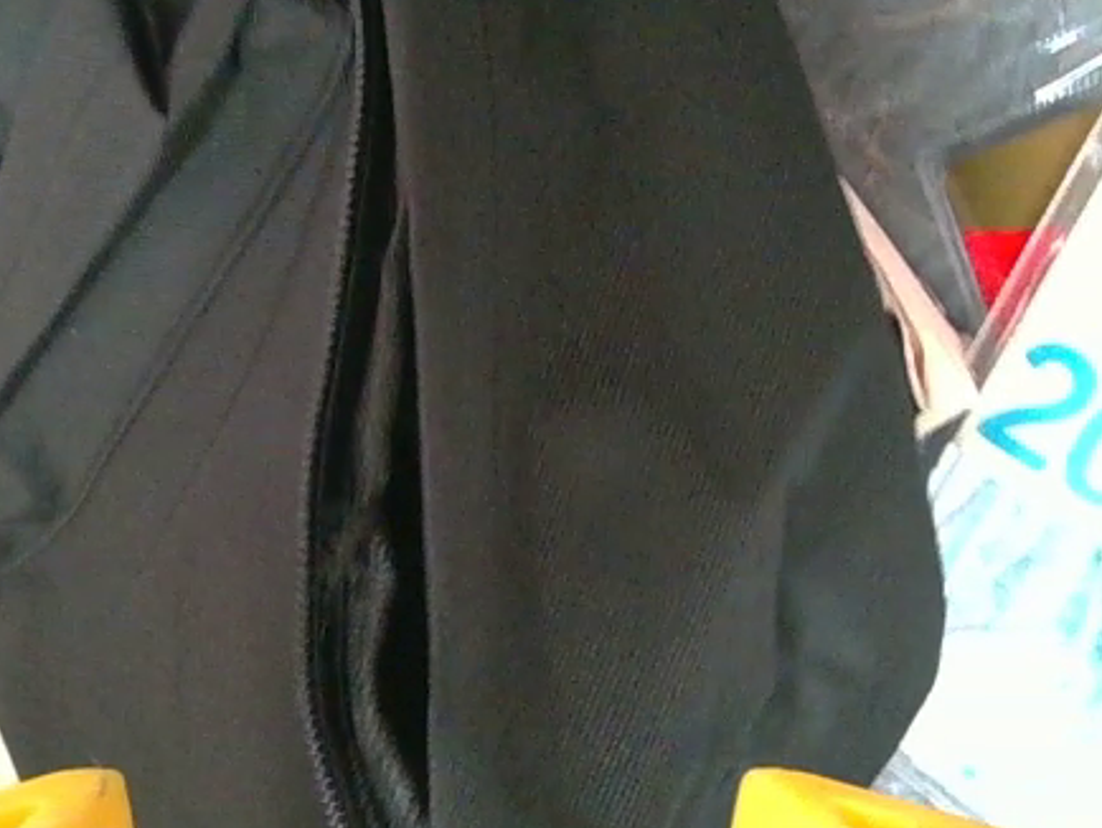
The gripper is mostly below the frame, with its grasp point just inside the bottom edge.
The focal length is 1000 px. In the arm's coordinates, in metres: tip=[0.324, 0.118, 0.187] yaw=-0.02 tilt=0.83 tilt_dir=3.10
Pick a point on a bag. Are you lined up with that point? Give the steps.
Bag: at (620, 346)
Where the gripper would land if lowered vertically: (1026, 392)
Gap right in the picture: about -0.037 m
Gap up in the picture: about 0.018 m
Picture right, in the arm's axes = (cos(yaw), sin(yaw)) = (cos(-0.02), sin(-0.02)) = (1.000, -0.020)
Picture up, in the arm's axes = (-sin(yaw), cos(yaw)) = (0.020, 1.000)
Move = gap right * picture right + gap up * picture up = -0.037 * (1.000, -0.020) + 0.018 * (0.020, 1.000) = (-0.037, 0.019) m
New position = tip + move = (0.324, 0.118) + (-0.037, 0.019) = (0.287, 0.137) m
Distance to move = sqrt((-0.037)^2 + 0.019^2) = 0.042 m
Lined up (within 0.02 m)? 0.042 >= 0.02, so no
